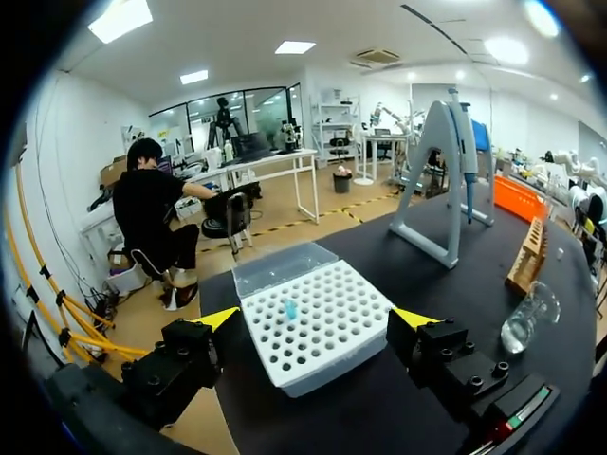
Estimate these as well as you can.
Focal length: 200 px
Query: Depth reading at the tip box seen at (313, 333)?
Result: Close to 0.16 m.
Query: point (225, 127) further from lens than point (263, 147)
Result: yes
Query: Compared with point (375, 195), is point (167, 111) farther from the camera?
Result: yes
Query: What's the distance from my viewpoint to point (304, 110)?
Result: That's 4.28 m.
Query: Tell me how far it is between the tip box seen at (313, 333) and point (375, 195).
Result: Looks like 2.71 m.
Query: Camera-to-point (411, 175) range?
Result: Somewhere near 0.32 m.
